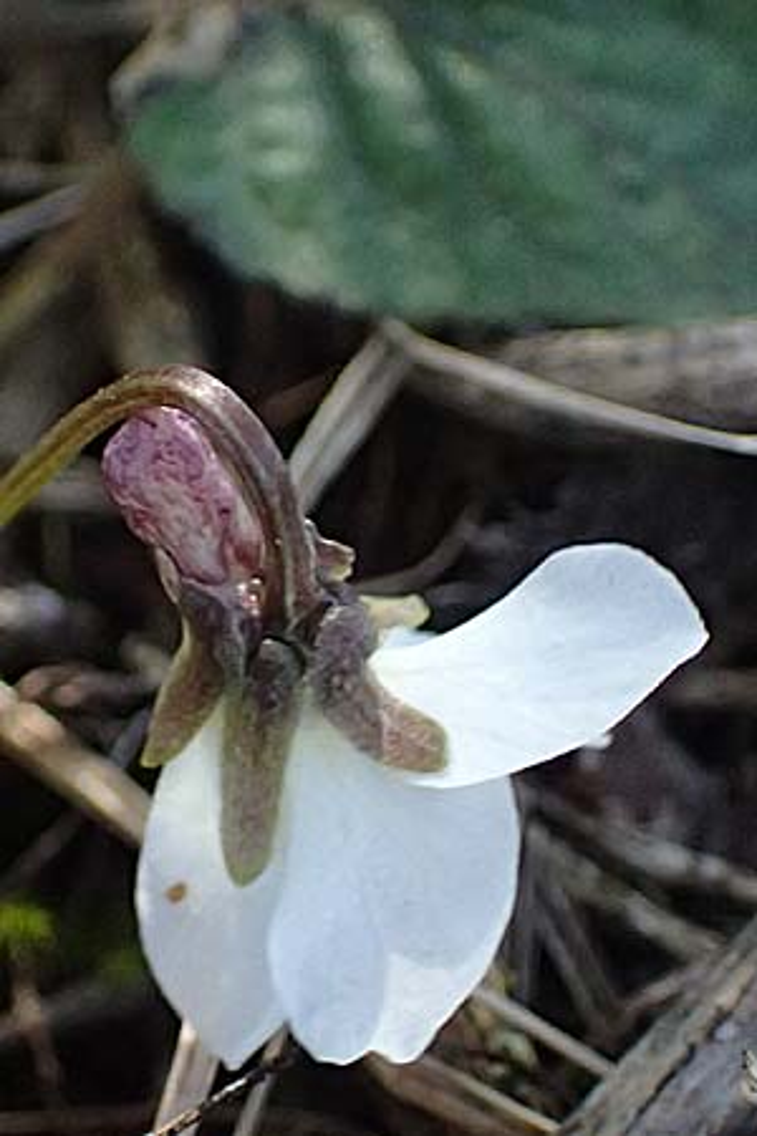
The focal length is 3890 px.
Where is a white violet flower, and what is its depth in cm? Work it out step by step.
Pixel: (352, 756)
Opposite edges: (261, 427), (321, 1059)
Size in pixels = sqrt((321 - 261)**2 + (1059 - 427)**2) = 635 px
Physical size ~ 1.7 cm
Distance from the camera = focal length * physical size / size in pixels = 3890 * 1.7 / 635 = 10.4 cm
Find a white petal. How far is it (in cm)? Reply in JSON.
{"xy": [205, 910], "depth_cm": 10.3}
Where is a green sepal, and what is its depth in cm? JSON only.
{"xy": [258, 756], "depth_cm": 10.3}
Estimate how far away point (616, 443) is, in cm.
12.9
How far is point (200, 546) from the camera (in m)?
0.102
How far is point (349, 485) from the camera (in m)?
0.133
